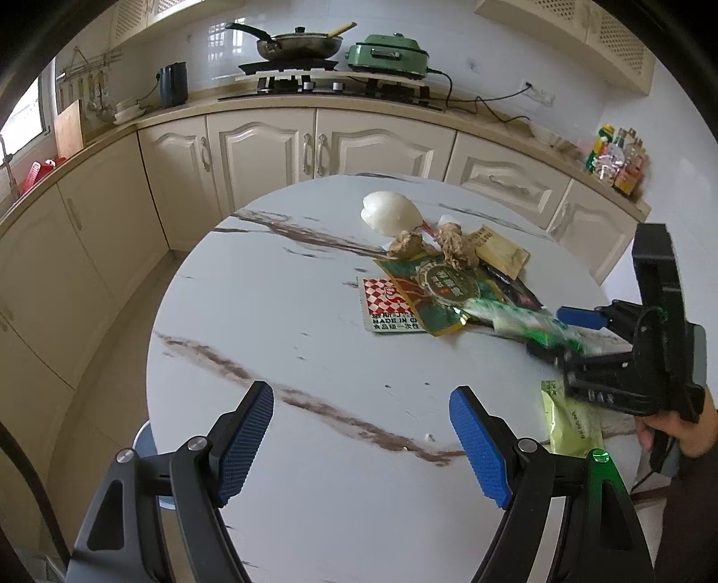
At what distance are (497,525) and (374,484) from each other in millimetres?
93

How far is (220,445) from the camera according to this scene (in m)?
0.07

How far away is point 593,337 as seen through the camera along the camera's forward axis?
250mm

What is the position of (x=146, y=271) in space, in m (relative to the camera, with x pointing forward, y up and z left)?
(1.061, 0.207, 1.022)

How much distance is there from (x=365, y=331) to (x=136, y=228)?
1.26 meters

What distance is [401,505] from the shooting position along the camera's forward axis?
0.15m

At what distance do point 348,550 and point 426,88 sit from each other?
1.18 meters

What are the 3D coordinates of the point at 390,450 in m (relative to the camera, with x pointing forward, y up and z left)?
(0.169, -0.088, -0.019)

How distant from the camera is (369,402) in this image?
18.9cm

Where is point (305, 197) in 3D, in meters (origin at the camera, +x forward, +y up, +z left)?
(0.361, 0.162, 0.076)

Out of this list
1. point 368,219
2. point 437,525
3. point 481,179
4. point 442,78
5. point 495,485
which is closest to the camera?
point 495,485

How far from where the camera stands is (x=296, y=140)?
2.404ft

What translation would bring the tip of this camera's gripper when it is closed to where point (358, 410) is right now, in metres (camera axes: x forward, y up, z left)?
(0.055, -0.029, 0.002)

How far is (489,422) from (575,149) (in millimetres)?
1341

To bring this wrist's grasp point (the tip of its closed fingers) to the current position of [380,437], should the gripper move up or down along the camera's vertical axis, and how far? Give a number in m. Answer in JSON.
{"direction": "down", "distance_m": 0.045}

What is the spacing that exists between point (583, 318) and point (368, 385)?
0.23 meters

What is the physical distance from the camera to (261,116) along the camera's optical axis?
0.68 meters

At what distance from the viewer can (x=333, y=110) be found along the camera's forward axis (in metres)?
0.65

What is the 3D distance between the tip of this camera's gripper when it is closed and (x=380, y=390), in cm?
7.0

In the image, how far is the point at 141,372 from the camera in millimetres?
845

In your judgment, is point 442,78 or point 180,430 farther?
point 442,78

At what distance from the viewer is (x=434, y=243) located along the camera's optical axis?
0.32 m

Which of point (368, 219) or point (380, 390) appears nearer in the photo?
point (380, 390)

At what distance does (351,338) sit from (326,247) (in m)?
0.12

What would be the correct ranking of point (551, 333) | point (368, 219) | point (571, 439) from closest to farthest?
point (571, 439)
point (551, 333)
point (368, 219)

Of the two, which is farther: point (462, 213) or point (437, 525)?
point (462, 213)

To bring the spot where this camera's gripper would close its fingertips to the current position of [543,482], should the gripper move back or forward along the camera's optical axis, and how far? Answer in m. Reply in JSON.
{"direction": "back", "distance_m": 0.076}
